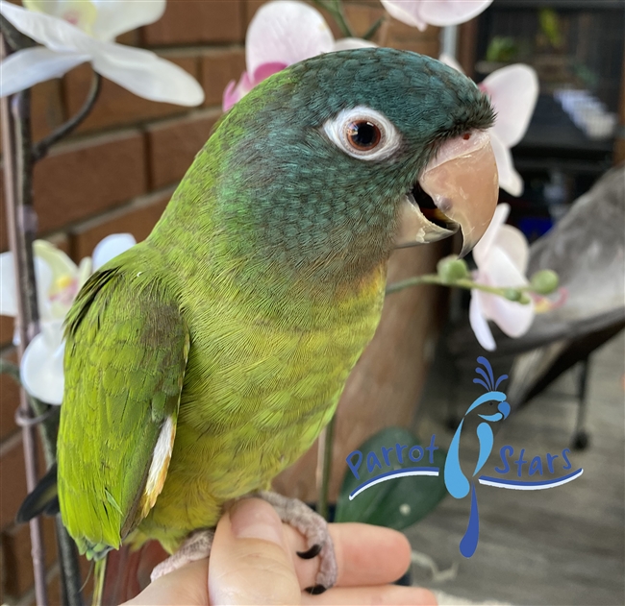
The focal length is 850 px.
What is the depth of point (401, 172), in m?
0.190
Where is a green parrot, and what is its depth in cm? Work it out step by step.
Location: (259, 290)
Edges: (78, 544), (432, 60)
Apparent size = sqrt((432 - 78)^2 + (544 - 60)^2) = 600 px
Actual size ≈ 14.0 cm
Depth = focal length * actual size / apparent size = 850 * 14.0 / 600 = 19.8 cm
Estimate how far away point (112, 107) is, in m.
0.274
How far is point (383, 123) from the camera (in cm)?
18.4
